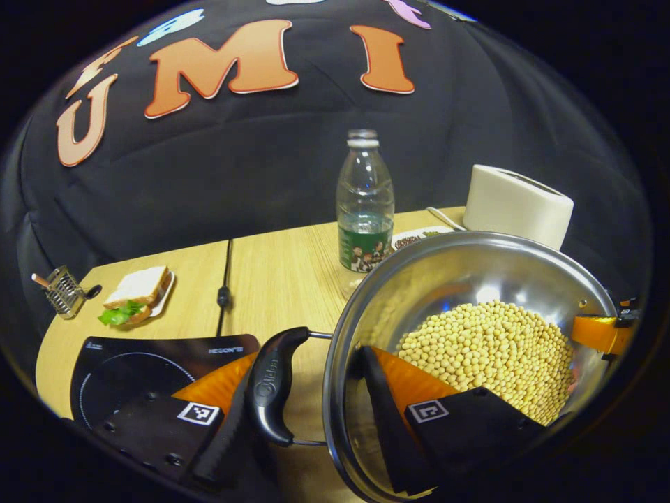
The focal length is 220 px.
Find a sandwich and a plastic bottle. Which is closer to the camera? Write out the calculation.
Sandwich: pixel (139, 294), depth ≈ 26.0 cm
Plastic bottle: pixel (364, 209), depth ≈ 20.3 cm
Depths: 20.3 < 26.0
Answer: plastic bottle
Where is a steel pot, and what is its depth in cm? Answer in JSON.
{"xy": [479, 265], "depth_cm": 17.0}
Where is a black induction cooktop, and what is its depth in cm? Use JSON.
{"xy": [143, 369], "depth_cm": 14.6}
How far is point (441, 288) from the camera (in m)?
0.18
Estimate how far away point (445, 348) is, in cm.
14.9
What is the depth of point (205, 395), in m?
0.07
